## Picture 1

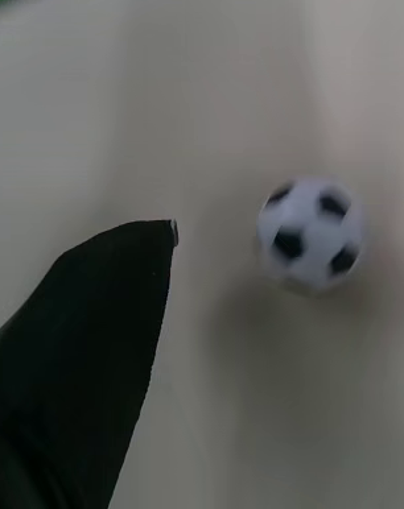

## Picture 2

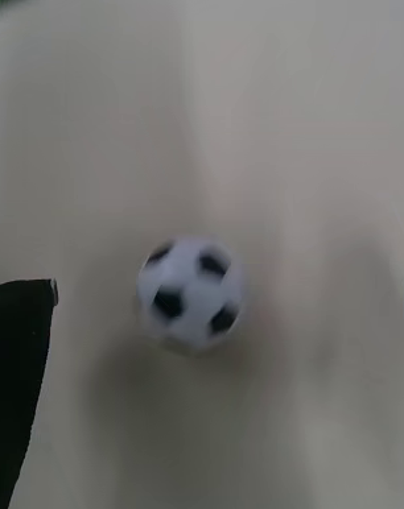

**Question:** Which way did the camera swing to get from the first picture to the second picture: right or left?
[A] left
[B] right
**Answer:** B

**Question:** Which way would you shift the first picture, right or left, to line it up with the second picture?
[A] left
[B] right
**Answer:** A

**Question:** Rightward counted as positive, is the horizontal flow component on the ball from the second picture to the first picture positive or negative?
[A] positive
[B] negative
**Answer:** A

